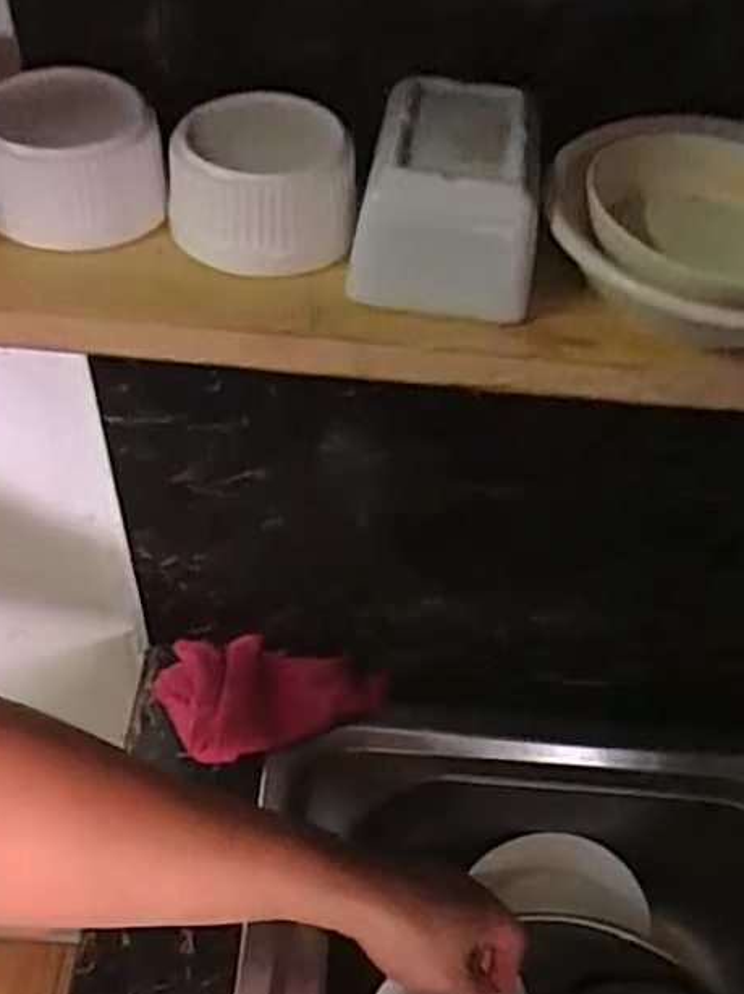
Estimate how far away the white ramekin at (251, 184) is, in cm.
32.7
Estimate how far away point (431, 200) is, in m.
0.30
